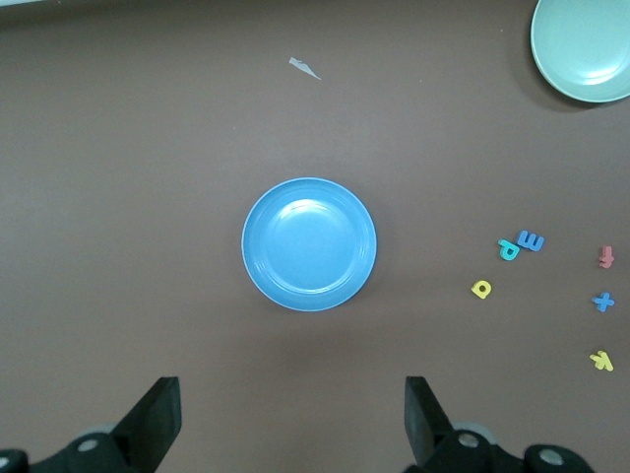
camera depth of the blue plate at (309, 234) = 0.575 m.
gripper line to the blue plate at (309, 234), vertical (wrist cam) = Up by 0.036 m.
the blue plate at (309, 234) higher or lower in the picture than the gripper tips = Higher.
